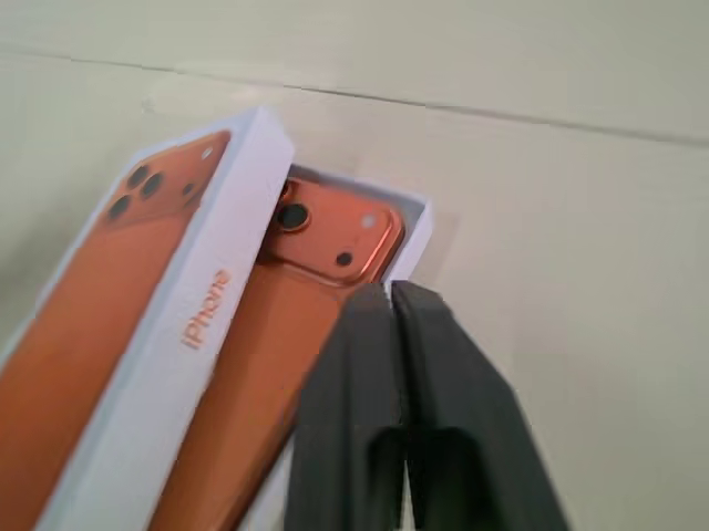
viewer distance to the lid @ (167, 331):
13 centimetres
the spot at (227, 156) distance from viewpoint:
16 centimetres
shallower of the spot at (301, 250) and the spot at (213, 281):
The spot at (213, 281)
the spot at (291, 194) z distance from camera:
18 centimetres
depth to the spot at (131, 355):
12 centimetres
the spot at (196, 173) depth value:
17 centimetres
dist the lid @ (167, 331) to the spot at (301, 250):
6 centimetres
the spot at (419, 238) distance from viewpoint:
16 centimetres
